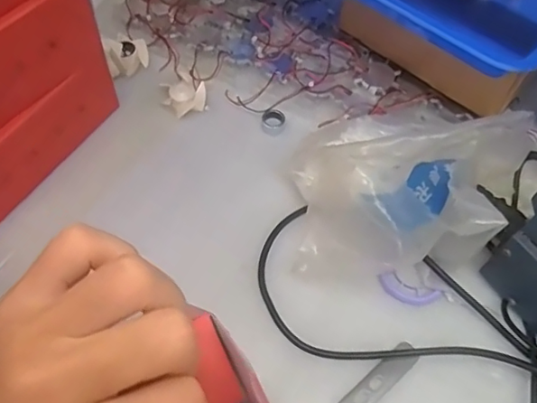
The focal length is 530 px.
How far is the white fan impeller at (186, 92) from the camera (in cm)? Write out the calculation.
Endpoints: (182, 72), (182, 117)
True size ≈ 4.4 cm
Size in the image = 117 − 72 = 45 px
Distance from the camera = focal length × true size / size in the image = 530 × 4.4 / 45 = 51.8 cm
